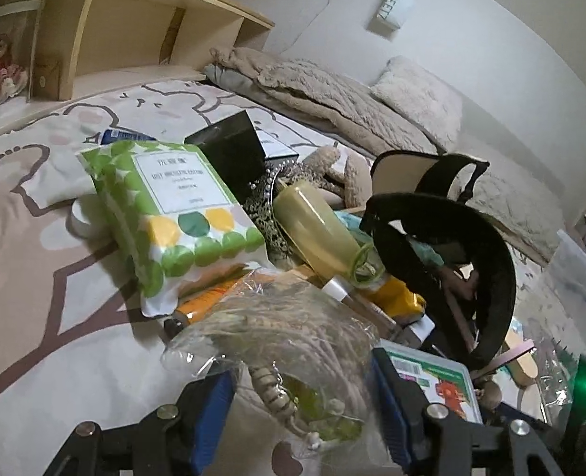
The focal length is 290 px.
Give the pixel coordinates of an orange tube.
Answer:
(203,304)

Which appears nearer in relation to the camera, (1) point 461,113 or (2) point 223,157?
(2) point 223,157

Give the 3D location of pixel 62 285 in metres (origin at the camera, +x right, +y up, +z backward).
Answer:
(-0.176, -0.028, -0.170)

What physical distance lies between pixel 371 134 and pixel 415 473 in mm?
930

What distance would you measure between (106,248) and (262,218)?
161mm

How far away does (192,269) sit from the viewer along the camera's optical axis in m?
0.20

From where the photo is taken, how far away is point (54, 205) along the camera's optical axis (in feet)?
0.73

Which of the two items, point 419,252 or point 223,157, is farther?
point 223,157

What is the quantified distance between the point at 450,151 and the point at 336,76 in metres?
0.50

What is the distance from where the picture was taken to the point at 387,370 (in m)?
0.09

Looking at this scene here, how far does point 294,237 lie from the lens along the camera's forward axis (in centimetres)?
30.7

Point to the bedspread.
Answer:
(17, 288)

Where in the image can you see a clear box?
(436, 378)

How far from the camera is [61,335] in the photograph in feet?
0.47

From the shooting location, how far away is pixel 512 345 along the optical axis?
0.32 meters

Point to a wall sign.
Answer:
(395,2)

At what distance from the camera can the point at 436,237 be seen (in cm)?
30.8

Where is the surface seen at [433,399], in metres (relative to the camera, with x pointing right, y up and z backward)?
(0.091, -0.101, -0.151)

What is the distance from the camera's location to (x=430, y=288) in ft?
0.71

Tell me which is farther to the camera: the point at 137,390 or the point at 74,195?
the point at 74,195

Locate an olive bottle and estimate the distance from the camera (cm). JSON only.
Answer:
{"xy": [317, 235], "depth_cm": 30.1}

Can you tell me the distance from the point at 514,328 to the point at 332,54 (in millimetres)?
1250

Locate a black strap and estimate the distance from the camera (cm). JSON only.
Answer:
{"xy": [488, 264], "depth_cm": 27.8}
